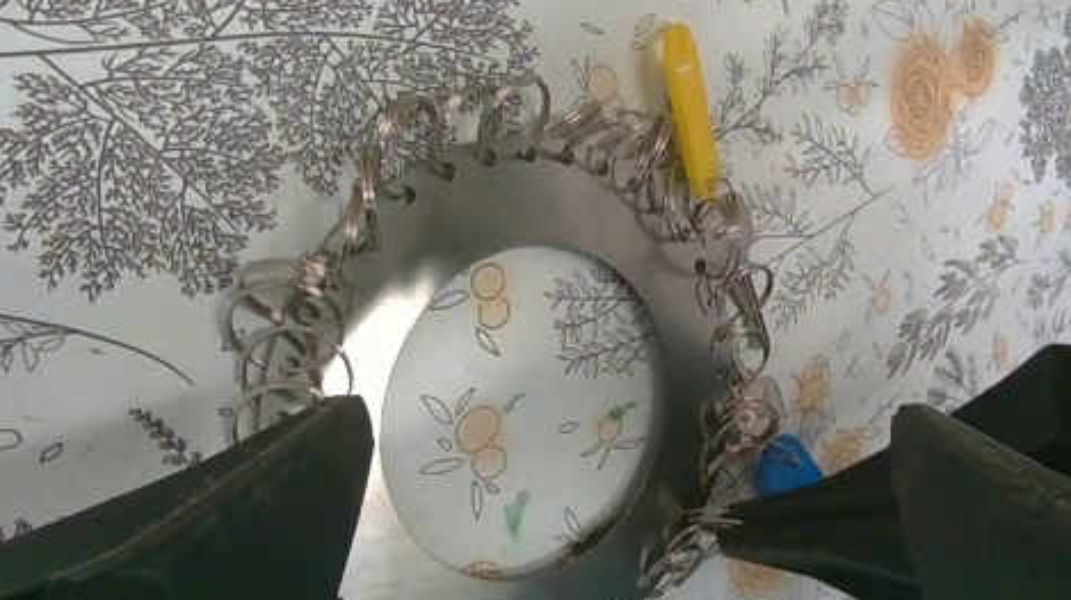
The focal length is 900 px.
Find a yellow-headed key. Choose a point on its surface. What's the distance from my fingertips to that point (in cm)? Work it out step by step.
Where the fingertips would meet: pixel (627, 422), depth: about 14.9 cm
Yellow-headed key: pixel (681, 53), depth: about 24.5 cm
Ahead = object depth - fingertip depth = 24.5 - 14.9 = 9.6 cm
Right of the fingertips: about 1.4 cm
Down from the fingertips: about -8.9 cm
Total distance = sqrt(ahead^2 + right^2 + down^2) = sqrt(9.6^2 + 1.4^2 + (-8.9)^2) = 13.2 cm
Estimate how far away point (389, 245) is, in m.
0.201
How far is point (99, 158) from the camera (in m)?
0.161
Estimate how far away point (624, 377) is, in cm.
25.3
